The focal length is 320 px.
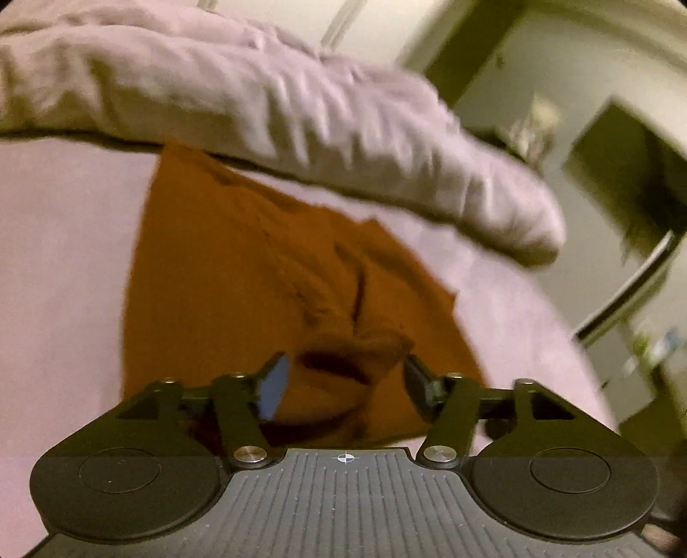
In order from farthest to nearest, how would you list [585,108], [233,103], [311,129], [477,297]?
[585,108]
[477,297]
[311,129]
[233,103]

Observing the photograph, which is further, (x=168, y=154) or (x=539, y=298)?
(x=539, y=298)

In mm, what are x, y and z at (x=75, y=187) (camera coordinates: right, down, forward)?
(-260, -93, 220)

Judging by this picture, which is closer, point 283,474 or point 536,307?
point 283,474

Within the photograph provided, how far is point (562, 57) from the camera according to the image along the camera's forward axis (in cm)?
160.3

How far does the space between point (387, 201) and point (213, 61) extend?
321 millimetres

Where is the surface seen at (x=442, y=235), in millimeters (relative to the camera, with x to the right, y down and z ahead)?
(159, -76, 495)

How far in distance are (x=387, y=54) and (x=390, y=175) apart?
1.800 m

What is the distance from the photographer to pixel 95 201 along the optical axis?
22.5 centimetres

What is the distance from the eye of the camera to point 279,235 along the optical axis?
250 millimetres

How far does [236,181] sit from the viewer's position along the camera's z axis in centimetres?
26.7

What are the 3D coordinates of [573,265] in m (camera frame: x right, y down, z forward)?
(1.394, -0.104, 1.580)

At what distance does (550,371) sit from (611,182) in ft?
5.873

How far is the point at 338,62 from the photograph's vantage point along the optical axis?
2.307ft

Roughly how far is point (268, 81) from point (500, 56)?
306.6 centimetres

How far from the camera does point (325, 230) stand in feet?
0.978

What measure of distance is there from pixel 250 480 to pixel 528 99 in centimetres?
282.1

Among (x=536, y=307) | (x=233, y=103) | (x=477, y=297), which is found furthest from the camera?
(x=536, y=307)

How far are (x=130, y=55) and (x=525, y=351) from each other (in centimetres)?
63.2

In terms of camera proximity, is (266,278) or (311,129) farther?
(311,129)

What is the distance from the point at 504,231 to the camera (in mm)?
537

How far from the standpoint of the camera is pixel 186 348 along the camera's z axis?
0.157m

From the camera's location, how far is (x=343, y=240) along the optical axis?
30.3 centimetres
